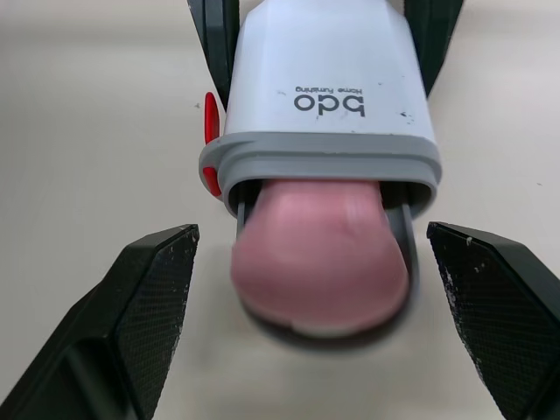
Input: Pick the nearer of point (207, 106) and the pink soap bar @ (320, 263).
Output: the pink soap bar @ (320, 263)
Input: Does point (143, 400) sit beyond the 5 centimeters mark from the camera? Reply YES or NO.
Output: YES
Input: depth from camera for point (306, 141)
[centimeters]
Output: about 9.4 centimeters
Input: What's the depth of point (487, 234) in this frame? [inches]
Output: about 3.2 inches
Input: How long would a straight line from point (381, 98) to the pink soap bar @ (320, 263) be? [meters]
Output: about 0.050 meters
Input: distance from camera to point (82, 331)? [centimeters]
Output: about 5.6 centimeters
